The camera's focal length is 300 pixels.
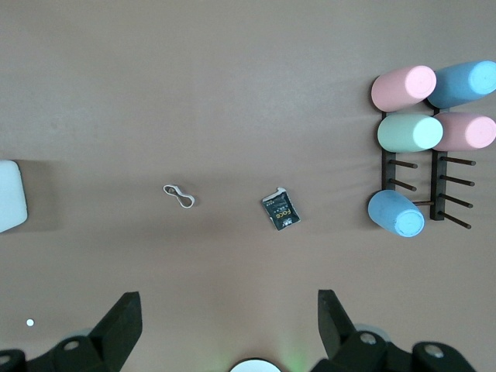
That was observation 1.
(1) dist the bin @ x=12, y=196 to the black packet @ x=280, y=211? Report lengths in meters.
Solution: approx. 0.554m
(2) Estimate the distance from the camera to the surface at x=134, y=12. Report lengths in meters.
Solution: approx. 0.578m
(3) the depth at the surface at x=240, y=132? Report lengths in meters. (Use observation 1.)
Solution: approx. 0.625m
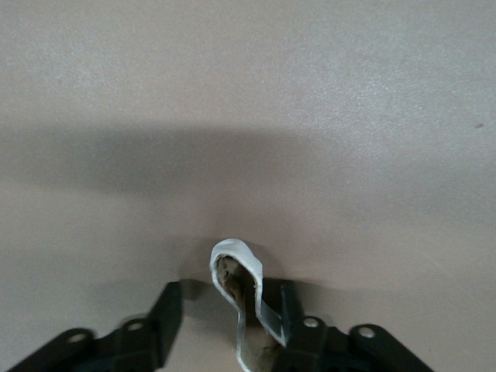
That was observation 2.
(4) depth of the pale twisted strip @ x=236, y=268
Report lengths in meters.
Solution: approx. 0.144m
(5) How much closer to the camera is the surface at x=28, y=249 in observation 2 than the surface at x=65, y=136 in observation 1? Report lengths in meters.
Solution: 0.473m
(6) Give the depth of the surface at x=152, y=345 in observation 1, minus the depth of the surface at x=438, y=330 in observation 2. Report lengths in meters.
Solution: 0.582m
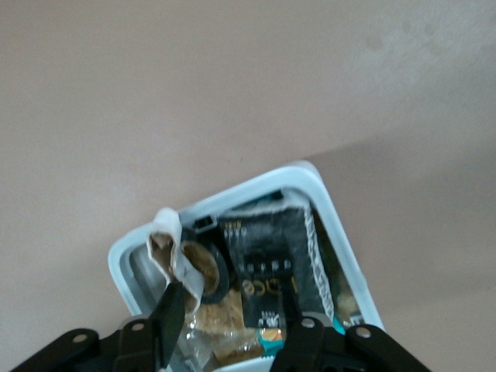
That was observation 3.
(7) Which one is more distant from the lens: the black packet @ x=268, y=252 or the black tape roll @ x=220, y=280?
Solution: the black tape roll
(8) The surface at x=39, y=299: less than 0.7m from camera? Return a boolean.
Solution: true
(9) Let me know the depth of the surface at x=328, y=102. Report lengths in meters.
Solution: approx. 0.260m
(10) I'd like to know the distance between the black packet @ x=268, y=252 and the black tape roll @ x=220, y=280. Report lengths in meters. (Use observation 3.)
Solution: approx. 0.044m
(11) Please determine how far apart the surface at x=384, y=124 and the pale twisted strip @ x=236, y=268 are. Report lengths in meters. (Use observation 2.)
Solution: approx. 0.094m
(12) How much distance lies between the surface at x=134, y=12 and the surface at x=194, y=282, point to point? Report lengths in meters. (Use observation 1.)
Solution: approx. 0.585m
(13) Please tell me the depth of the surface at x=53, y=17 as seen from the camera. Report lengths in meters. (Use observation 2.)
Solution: approx. 0.130m
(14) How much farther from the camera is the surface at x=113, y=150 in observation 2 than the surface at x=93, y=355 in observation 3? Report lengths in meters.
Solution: 0.037m
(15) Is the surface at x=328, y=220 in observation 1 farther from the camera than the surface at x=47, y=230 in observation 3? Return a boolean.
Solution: true
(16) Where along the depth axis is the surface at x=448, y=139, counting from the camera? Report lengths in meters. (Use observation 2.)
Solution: approx. 0.130m
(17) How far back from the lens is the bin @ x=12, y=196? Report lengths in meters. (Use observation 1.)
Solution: approx. 0.605m
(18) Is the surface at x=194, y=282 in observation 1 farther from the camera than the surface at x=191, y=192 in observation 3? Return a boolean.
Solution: true
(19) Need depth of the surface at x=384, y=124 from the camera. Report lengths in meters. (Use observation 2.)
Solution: approx. 0.130m
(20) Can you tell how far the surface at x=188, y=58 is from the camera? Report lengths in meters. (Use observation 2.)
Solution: approx. 0.130m
